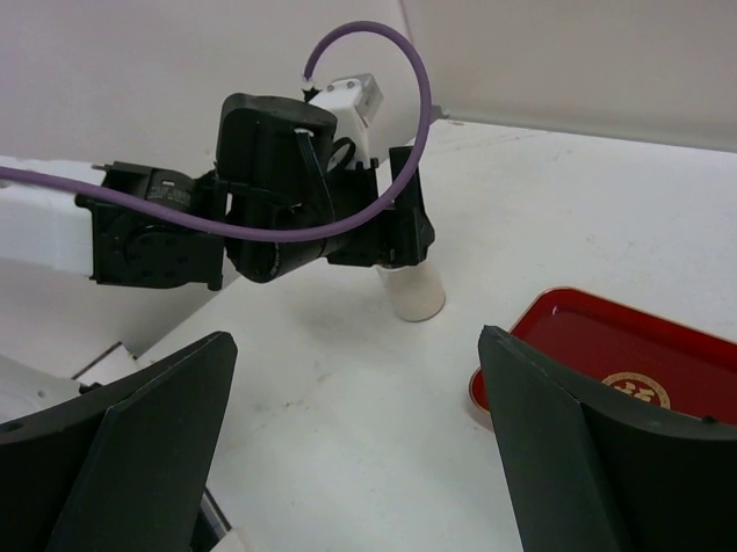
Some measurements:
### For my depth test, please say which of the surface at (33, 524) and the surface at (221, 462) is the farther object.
surface at (221, 462)

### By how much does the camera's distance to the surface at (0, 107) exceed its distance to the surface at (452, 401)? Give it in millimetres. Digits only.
82

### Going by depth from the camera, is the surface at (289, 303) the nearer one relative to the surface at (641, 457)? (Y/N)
N

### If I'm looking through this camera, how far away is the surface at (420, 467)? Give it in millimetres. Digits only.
407

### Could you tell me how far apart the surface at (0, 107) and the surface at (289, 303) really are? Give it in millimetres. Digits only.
408

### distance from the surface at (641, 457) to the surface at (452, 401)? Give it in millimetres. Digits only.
399

